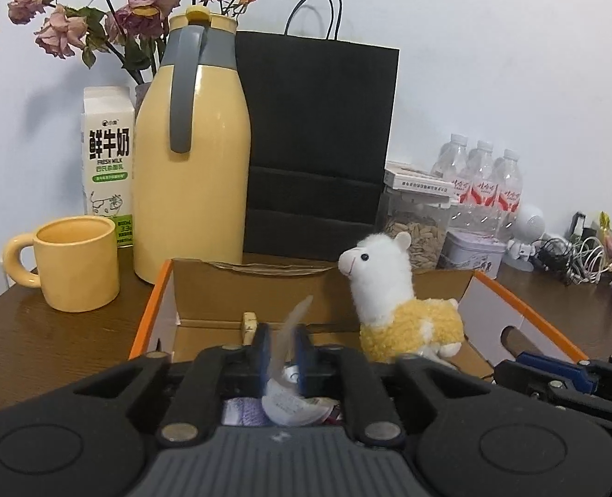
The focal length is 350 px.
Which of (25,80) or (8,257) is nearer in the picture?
(8,257)

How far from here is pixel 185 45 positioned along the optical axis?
25.7 cm

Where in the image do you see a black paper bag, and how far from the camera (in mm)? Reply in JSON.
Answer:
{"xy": [317, 141], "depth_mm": 474}

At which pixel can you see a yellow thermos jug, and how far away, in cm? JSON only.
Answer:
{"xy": [192, 159], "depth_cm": 32.6}

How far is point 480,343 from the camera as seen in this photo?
330 millimetres

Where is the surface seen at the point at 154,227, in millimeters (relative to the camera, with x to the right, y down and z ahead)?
(-163, -23, 349)

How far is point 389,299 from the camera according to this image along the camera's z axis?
0.899ft

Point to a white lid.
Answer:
(291, 405)

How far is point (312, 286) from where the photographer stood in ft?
1.068

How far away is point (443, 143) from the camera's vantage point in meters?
0.594

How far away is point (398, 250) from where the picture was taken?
29.3 cm

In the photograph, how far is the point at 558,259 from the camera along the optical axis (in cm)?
59.6

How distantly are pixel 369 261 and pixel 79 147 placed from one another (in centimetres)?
59.0

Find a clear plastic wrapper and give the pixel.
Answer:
(284, 334)

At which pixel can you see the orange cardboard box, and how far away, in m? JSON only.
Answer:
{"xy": [150, 307], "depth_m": 0.210}

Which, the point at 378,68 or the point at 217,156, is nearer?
the point at 217,156

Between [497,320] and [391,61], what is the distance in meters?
0.360

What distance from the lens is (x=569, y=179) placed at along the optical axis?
631 mm

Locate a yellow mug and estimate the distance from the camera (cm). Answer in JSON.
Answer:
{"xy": [76, 270], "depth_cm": 28.3}

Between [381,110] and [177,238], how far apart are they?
324 mm

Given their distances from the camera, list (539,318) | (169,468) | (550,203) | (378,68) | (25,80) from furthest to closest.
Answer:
(550,203)
(25,80)
(378,68)
(539,318)
(169,468)

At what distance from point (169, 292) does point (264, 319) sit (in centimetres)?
9.9

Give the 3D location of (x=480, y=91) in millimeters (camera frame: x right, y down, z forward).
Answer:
(342, -299, 559)
